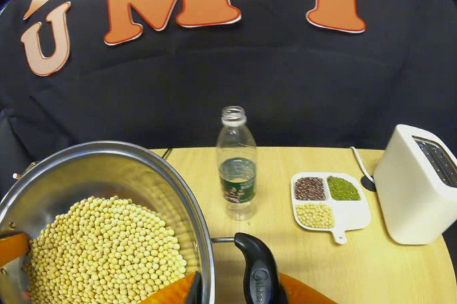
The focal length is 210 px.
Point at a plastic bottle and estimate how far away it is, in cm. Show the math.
Position in the image: (236, 143)
Opposite edges: (217, 162), (256, 162)
Apparent size = 256 − 217 = 39 px
Physical size ≈ 5.2 cm
Distance = focal length × physical size ÷ apparent size = 210 × 5.2 ÷ 39 = 28.0 cm
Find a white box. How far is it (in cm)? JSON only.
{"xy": [403, 185], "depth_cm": 27.0}
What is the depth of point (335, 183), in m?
0.395
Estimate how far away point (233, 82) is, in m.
0.477
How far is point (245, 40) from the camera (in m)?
0.387
